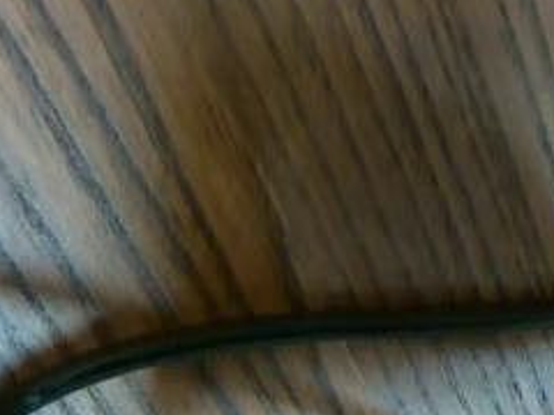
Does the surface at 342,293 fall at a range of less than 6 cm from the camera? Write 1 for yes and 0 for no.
0
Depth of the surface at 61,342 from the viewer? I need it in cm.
about 11.9 cm
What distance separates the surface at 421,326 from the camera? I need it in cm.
about 11.8 cm
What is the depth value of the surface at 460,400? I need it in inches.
about 4.9 in
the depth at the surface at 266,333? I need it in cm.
about 11.7 cm
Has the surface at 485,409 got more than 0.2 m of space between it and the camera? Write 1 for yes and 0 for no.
0
